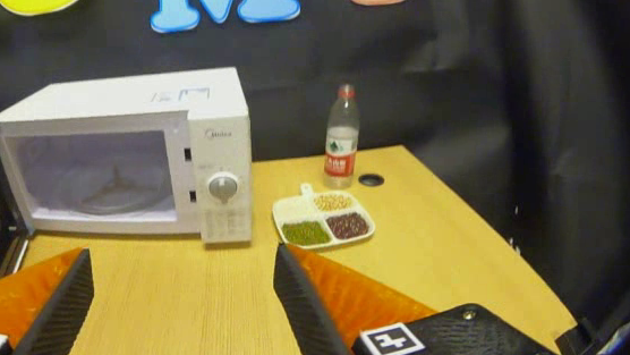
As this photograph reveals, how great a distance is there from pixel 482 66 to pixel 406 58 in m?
0.245

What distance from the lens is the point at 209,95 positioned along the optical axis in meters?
0.542

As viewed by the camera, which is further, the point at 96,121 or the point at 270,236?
the point at 270,236

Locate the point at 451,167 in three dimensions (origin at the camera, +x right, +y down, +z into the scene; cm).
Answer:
(39.7, -1.2, 100.4)

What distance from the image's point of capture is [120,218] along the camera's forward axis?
20.80 inches

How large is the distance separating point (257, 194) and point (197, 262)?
239 millimetres

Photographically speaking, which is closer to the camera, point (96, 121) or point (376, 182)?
point (96, 121)

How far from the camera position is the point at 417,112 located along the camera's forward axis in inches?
36.81

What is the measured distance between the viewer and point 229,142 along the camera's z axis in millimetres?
470

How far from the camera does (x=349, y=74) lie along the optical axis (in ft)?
2.799

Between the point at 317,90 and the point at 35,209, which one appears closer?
the point at 35,209

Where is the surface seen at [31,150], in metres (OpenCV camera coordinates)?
(-0.438, -0.029, 0.444)

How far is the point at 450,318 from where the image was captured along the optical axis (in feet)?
0.316

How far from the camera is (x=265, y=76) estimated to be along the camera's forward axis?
80.3 cm

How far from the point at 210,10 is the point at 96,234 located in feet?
1.914

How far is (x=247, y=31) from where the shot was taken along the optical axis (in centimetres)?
74.5

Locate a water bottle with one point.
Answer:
(341, 136)

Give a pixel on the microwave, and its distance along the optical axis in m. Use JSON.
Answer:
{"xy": [134, 110], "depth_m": 0.455}

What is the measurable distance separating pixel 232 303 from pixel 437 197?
0.457 meters
